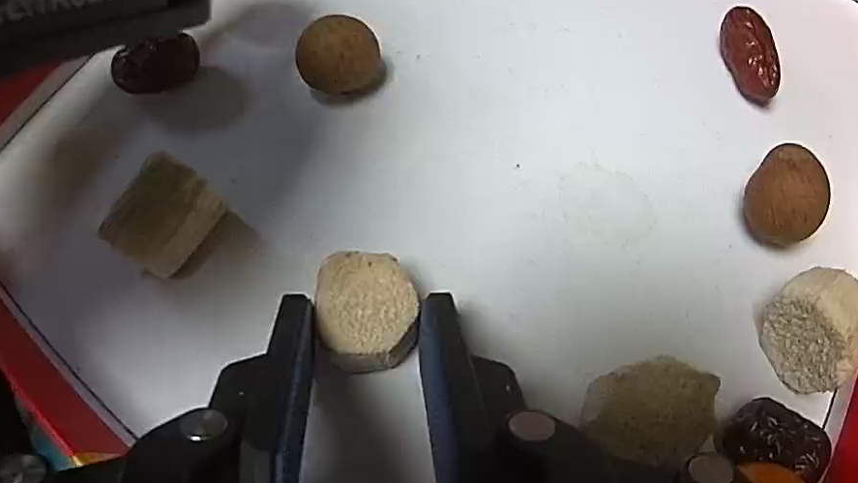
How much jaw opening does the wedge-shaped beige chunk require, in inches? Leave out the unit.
0.9
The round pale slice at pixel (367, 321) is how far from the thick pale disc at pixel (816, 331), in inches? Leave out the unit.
3.9
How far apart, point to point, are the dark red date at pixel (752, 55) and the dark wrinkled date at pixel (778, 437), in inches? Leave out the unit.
4.2
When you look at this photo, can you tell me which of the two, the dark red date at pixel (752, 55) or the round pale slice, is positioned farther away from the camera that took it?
dark red date
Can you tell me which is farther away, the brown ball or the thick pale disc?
brown ball
